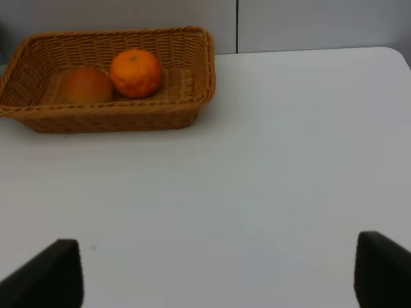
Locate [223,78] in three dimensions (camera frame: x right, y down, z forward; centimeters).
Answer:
(3.1, -12.8, 63.2)

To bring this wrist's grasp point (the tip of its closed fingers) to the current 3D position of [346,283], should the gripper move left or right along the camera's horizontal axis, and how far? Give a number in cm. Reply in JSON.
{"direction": "right", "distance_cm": 13.7}

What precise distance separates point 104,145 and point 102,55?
0.18 metres

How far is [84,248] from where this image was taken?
0.43m

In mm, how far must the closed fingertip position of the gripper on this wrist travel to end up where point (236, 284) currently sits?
293

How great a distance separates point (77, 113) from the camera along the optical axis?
48.6 centimetres

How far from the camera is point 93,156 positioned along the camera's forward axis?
0.53 metres

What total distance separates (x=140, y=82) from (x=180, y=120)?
0.287 feet

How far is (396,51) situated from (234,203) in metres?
0.41

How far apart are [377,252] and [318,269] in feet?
1.04

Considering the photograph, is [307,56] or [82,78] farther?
[307,56]

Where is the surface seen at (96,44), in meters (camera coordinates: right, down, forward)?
(-0.173, -0.179, 0.623)

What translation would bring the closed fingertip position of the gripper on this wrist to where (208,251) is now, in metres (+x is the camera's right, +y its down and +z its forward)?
(0.000, 0.072, 0.302)

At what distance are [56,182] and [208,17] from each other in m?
0.34

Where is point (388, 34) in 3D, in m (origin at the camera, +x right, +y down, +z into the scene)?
(0.304, -0.202, 0.644)

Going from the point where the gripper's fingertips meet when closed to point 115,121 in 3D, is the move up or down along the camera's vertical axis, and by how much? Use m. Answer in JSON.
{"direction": "up", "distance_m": 0.079}

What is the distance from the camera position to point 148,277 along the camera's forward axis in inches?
15.99

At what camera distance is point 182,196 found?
18.67 inches

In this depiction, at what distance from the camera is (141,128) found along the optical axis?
1.798 ft

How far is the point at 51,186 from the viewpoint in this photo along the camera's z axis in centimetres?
49.8

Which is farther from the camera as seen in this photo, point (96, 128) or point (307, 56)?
point (307, 56)

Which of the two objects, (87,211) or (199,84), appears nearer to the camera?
(87,211)

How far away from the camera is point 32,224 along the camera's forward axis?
46.0 cm

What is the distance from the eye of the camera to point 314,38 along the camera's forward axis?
65.0cm

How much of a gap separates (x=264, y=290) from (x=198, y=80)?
0.33 meters
